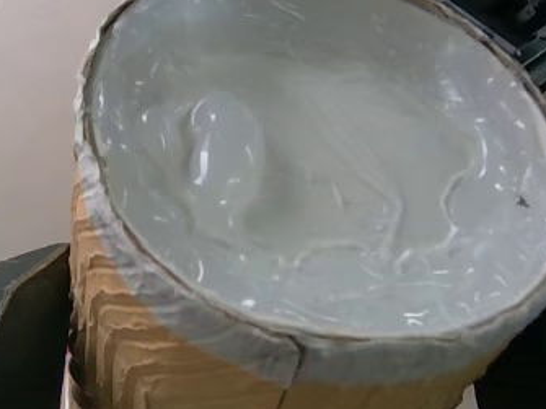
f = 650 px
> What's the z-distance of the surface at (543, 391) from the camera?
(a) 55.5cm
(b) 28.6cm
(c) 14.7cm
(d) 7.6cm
(d)
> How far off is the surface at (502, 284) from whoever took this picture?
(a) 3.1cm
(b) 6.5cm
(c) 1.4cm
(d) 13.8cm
(b)
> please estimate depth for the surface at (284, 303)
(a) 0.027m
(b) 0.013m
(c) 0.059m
(c)
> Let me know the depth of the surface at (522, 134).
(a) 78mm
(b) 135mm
(a)
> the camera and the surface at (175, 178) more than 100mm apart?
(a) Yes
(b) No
(b)
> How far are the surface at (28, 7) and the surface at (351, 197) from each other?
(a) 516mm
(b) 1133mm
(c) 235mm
(a)
